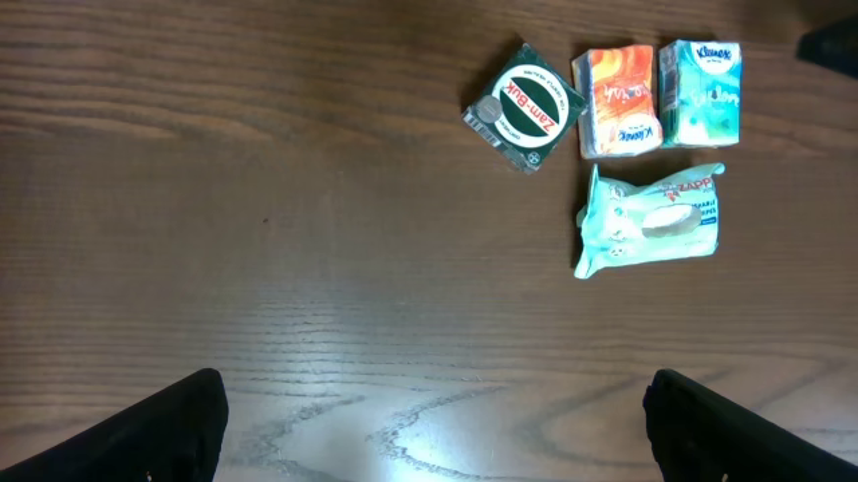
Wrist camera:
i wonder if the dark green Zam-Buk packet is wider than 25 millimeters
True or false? true
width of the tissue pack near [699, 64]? about 57 millimeters
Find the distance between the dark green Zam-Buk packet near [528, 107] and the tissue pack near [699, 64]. about 130 millimeters
